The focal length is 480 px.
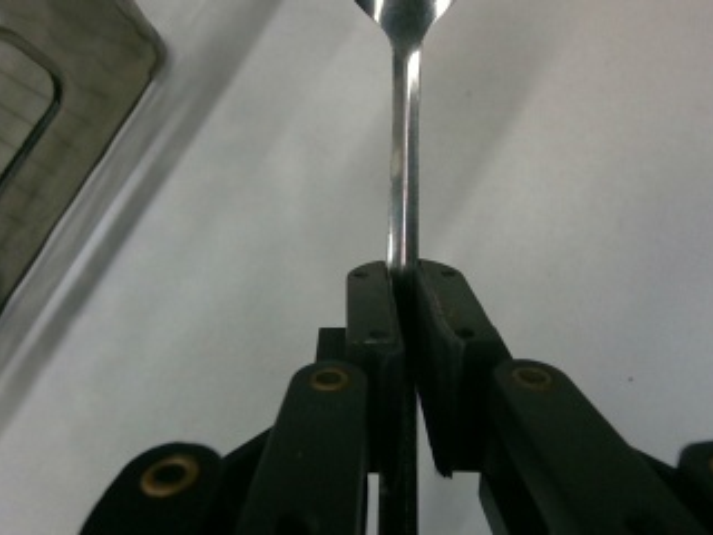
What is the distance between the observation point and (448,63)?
6.48 inches

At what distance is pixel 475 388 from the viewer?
7.4cm

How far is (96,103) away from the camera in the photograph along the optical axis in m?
0.150

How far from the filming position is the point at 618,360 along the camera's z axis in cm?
15.1

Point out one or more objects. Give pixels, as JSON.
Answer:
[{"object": "shaft", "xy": [402, 168]}]

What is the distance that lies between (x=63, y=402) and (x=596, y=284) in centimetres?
17.8

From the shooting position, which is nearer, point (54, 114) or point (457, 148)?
point (54, 114)

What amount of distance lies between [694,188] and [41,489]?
0.766 feet

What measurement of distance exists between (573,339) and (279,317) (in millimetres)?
95

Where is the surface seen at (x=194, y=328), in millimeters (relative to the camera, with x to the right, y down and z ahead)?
(-53, 20, 159)

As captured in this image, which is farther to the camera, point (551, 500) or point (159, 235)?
point (159, 235)

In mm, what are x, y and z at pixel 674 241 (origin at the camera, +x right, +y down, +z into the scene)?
(103, -8, 154)

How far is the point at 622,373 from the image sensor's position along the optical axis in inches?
5.95

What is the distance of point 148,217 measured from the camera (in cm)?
16.4

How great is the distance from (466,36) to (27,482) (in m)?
0.208

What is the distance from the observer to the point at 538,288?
6.10 inches

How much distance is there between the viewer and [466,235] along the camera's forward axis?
158mm
